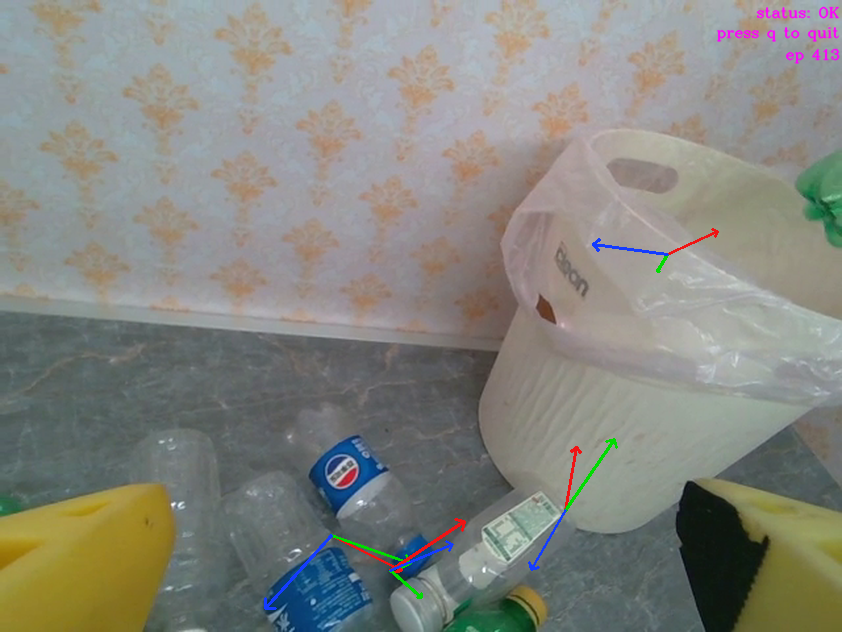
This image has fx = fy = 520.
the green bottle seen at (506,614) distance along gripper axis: 17.9 cm
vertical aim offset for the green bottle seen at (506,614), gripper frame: Down by 29.3 cm
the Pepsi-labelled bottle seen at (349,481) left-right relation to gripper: Left
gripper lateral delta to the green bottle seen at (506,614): Right by 6.5 cm
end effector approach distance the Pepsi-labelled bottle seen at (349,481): 24.3 cm
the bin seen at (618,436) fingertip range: 34.6 cm
